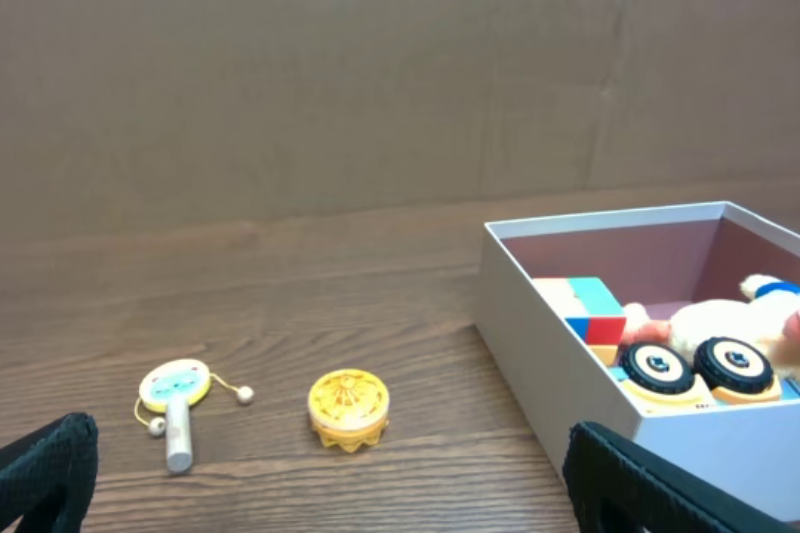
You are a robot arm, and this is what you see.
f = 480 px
Which way would a fan aimed from the multicoloured puzzle cube at <578, 296> at the round yellow toy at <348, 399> push the air, left or right as seen by the camera? left
Suppose a haze effect is added that grows stronger toward the top of the picture; which of the round yellow toy or the multicoloured puzzle cube at <578, 296> looks hazier? the multicoloured puzzle cube
Which side of the round yellow toy is the midpoint between the round yellow toy and the multicoloured puzzle cube at <578, 296>, right or left? right
